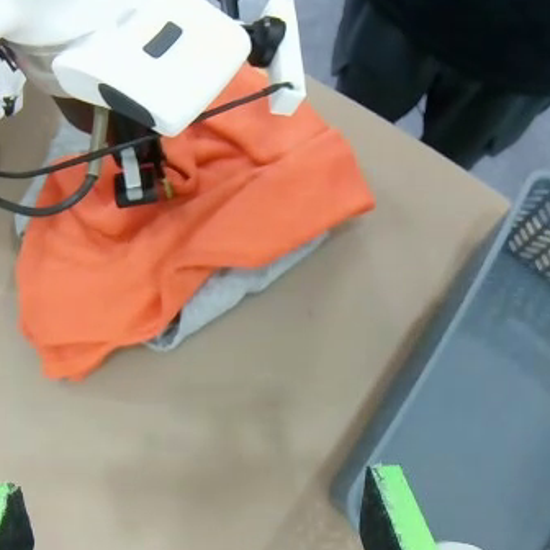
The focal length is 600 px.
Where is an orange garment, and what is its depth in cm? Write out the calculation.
Pixel: (185, 233)
Edge pixels: (21, 329), (332, 127)
Size in pixels = sqrt((332 - 21)^2 + (329 - 127)^2) = 371 px
Physical size: about 29.4 cm
Distance = focal length * physical size / size in pixels = 600 * 29.4 / 371 = 47.5 cm
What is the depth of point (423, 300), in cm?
50.2
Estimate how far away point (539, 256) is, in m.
0.480
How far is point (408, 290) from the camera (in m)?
0.504
